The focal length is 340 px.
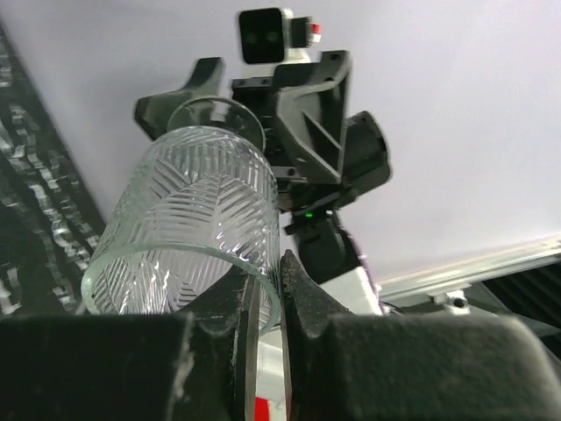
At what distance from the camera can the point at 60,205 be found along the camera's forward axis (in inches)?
18.19

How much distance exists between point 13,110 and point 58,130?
0.087 meters

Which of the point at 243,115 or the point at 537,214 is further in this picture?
the point at 537,214

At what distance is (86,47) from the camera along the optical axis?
0.492 meters

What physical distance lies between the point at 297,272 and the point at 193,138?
7.7 centimetres

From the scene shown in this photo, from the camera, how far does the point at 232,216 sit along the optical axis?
122 millimetres

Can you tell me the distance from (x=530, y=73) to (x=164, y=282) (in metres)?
0.752

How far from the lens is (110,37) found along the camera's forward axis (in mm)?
492

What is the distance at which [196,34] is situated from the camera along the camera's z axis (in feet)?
1.669

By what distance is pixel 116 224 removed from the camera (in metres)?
0.121

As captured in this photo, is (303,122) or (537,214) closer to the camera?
(303,122)

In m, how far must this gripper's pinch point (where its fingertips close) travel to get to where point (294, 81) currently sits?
0.159

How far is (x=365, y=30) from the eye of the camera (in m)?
0.537

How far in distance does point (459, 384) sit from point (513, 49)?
0.751m

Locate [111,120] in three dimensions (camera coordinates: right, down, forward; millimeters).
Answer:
(-258, -146, 541)

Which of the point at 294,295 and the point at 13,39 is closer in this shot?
the point at 294,295

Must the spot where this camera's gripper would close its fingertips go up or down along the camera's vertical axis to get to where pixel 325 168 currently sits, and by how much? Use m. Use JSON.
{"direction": "up", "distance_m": 0.045}

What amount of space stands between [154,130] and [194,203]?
82 millimetres

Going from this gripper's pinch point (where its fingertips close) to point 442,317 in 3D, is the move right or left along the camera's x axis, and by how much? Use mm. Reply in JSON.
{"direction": "right", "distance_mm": 19}

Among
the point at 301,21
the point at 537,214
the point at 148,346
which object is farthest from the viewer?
the point at 537,214

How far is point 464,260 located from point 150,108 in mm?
843

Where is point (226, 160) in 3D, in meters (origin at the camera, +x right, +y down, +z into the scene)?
(-0.020, -0.022, 0.145)

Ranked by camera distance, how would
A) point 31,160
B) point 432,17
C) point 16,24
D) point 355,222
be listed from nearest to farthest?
point 31,160, point 16,24, point 432,17, point 355,222

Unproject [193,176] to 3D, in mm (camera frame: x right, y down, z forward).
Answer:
(-31, -14, 131)

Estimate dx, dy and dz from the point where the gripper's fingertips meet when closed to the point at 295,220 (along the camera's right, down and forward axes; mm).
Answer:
(23, -11, 193)

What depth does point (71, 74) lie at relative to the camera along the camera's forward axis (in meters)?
0.503

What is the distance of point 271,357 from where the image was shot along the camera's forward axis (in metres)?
0.425
